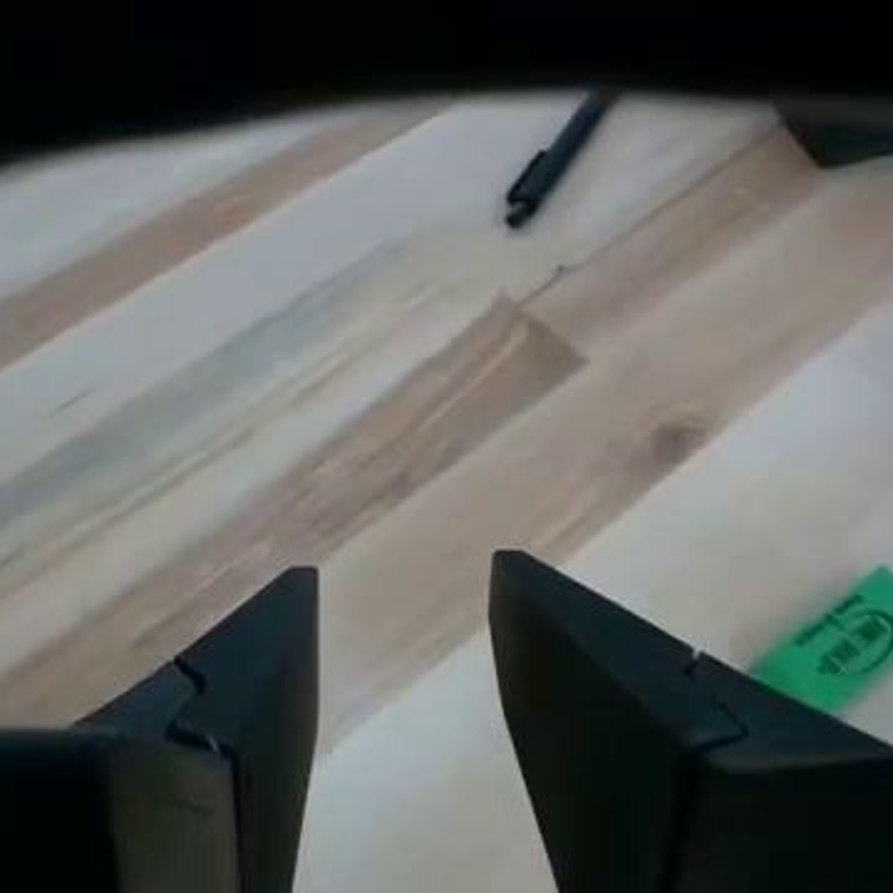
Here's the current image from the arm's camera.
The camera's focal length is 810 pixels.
Prompt: tool tip to the black pen seen at (539, 177), distance please
[A] 15.4 in [B] 9.4 in [C] 5.8 in [D] 25.1 in
Response: B

Prompt: I need to know whether the green eraser is less than 7 in from the hand's fingertips.
[A] No [B] Yes
Response: B

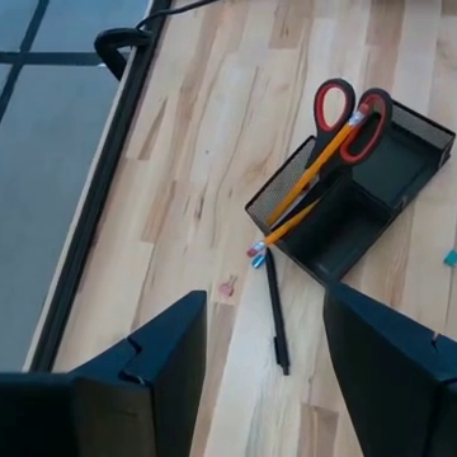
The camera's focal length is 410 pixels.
Prompt: tool tip to the organizer seen at (368, 194), distance please
[A] 8.1 in [B] 14.5 in
Response: B

Prompt: I need to know whether the black pen is less than 26 in from the hand's fingertips.
[A] No [B] Yes
Response: B

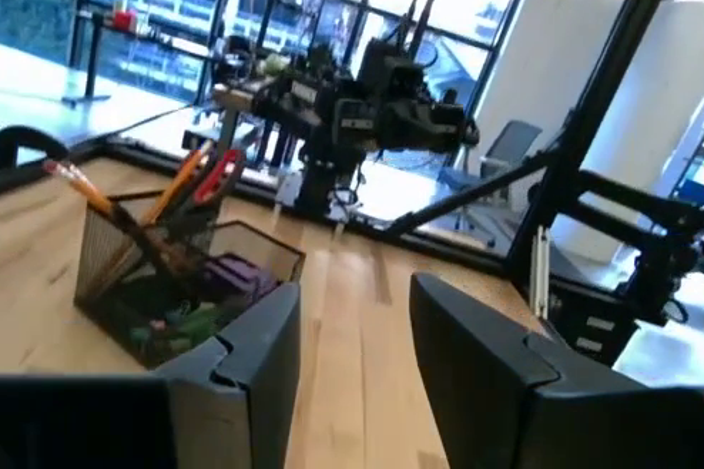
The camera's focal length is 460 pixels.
Prompt: tool tip to the organizer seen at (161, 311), distance please
[A] 13.5 in [B] 6.7 in
Response: A

